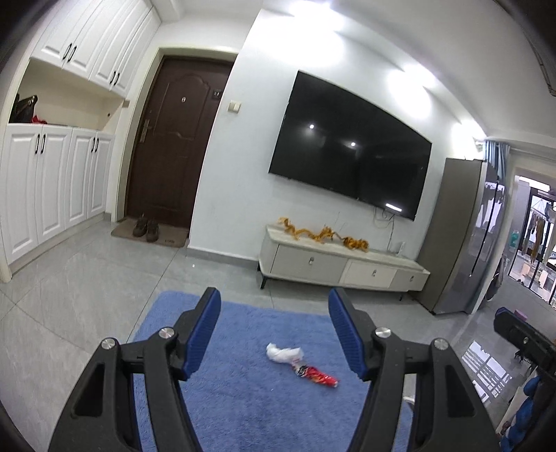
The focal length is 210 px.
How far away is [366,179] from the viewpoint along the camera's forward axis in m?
1.687

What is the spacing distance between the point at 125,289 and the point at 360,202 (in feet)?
6.452

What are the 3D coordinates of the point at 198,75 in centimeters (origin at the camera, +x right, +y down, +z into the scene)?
(-84.2, -174.7, 176.7)

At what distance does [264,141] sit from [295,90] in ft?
1.593

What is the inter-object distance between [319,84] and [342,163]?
69.2 cm

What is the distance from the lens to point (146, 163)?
1972mm

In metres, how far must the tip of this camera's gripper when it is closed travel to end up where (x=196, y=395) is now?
0.311

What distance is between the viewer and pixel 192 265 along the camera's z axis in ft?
5.291

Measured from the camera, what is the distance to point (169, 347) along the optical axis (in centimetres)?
7.3

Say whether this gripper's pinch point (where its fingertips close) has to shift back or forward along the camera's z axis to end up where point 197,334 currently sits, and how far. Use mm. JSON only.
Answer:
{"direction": "back", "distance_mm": 45}

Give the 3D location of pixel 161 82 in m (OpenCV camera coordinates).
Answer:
(-1.280, -1.721, 1.703)

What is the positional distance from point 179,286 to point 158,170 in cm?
142.0

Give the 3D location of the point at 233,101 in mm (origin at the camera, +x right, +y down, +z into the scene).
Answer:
(-324, -1036, 1412)

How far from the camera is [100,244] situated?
137.6cm

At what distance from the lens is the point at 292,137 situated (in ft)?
4.866

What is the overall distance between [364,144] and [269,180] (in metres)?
0.873

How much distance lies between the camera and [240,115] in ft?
4.778

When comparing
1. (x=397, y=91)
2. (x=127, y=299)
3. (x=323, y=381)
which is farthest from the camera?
(x=397, y=91)

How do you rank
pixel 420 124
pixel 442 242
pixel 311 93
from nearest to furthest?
1. pixel 311 93
2. pixel 420 124
3. pixel 442 242

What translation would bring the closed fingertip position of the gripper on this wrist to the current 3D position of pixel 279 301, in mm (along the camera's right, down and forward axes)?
(36, 448, 1363)

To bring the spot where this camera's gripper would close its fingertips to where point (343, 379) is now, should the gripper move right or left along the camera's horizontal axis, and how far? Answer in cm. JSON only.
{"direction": "right", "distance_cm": 15.4}

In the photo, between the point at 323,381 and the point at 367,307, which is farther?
the point at 367,307

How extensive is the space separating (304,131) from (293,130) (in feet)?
0.288

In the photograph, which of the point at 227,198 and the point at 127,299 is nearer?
the point at 127,299

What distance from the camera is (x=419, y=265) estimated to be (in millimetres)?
2114

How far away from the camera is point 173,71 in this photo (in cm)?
168.8
